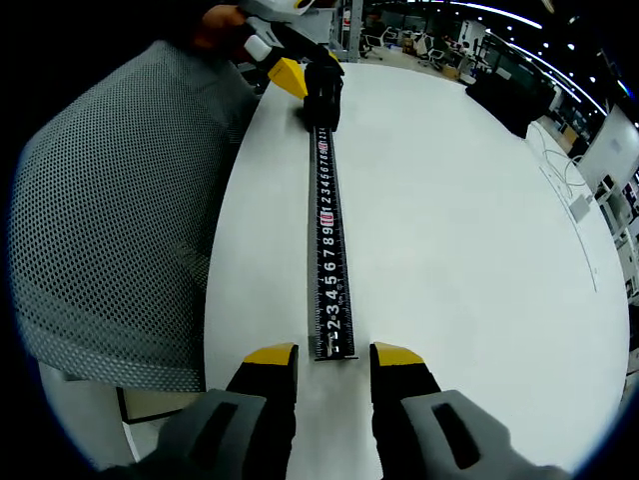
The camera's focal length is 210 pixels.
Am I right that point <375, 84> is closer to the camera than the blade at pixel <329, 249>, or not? no
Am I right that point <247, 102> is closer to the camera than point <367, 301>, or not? no
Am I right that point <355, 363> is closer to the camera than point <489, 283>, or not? yes
